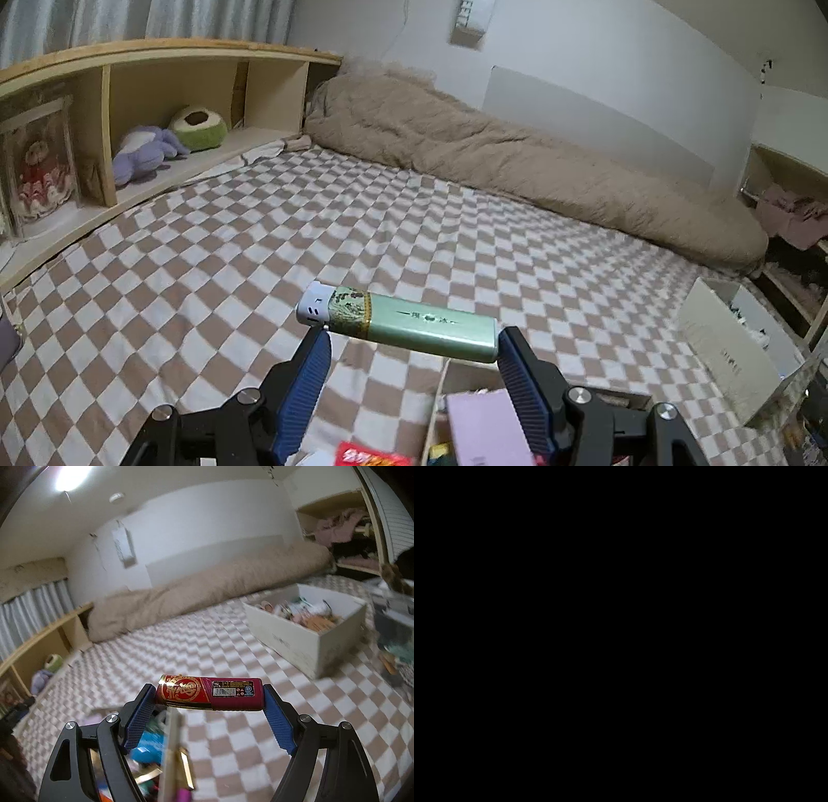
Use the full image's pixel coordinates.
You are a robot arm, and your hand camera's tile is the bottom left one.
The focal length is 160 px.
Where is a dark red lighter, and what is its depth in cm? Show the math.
Location: (209, 693)
Endpoints: (210, 710), (211, 677)
Span in the image = √((211 - 210)² + (710 - 677)²) = 33 px
Physical span ≈ 2.3 cm
Distance from the camera = focal length × physical span / span in the image = 160 × 2.3 / 33 = 11.2 cm
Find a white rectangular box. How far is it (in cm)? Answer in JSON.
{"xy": [305, 634], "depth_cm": 27.1}
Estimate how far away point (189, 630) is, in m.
0.74
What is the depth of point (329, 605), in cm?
40.8
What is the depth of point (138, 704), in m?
0.08
